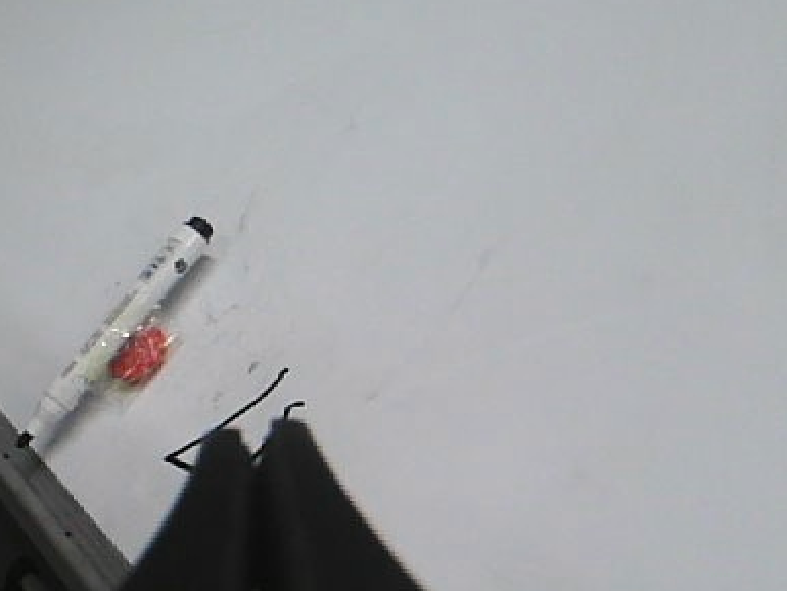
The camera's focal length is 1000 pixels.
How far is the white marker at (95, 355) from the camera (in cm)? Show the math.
Real size ~ 12.6 cm
Opposite edges: (22, 444), (206, 222)
Size in the image = sqrt((206 - 22)**2 + (444 - 222)**2) = 288 px
Distance = focal length * real size / size in the image = 1000 * 12.6 / 288 = 43.8 cm
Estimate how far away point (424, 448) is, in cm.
36.2
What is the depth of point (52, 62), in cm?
66.0
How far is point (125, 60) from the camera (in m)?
0.620
